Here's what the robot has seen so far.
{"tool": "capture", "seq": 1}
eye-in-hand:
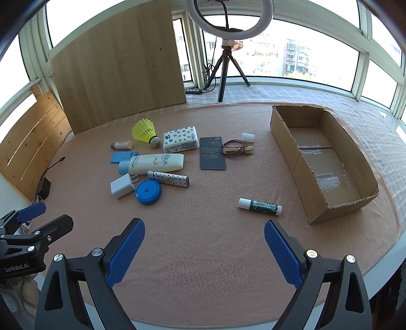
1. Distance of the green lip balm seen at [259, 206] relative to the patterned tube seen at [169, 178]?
Roughly 16.3 cm
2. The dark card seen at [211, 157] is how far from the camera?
Roughly 31.8 cm
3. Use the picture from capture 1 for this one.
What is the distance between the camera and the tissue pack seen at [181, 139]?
Roughly 32.2 cm
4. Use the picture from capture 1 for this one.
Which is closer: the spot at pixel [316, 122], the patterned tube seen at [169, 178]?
The patterned tube seen at [169, 178]
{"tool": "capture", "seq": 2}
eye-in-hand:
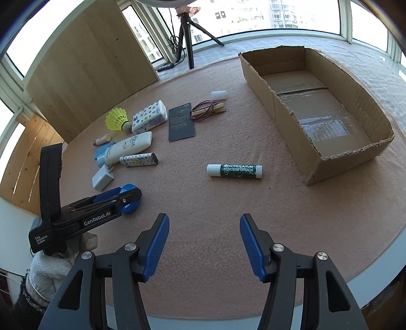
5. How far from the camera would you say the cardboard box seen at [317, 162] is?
Roughly 11.6 cm
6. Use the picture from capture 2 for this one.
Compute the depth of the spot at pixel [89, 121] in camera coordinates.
Roughly 47.9 cm
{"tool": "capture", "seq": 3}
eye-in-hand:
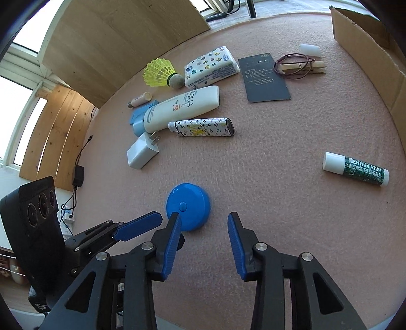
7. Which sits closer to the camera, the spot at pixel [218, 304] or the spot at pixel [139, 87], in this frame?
The spot at pixel [218, 304]
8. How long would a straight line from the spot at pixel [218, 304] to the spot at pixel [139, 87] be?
Roughly 45.6 cm
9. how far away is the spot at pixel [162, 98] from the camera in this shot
Roughly 25.2 cm
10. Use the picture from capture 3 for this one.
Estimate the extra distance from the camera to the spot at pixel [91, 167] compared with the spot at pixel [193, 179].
Roughly 20.7 cm
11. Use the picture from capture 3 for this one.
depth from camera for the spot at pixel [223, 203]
Roughly 14.8 cm
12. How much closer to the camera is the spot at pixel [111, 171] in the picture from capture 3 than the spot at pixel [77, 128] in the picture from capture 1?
21.6 cm
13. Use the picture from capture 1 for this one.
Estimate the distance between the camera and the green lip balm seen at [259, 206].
Roughly 22.6 cm
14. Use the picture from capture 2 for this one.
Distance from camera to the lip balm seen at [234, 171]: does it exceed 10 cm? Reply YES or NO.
YES
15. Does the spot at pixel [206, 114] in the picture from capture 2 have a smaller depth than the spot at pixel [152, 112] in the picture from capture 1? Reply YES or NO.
YES
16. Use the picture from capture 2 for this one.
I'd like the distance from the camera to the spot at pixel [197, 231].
Roughly 18.4 cm
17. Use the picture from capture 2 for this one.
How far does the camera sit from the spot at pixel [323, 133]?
Roughly 17.3 cm
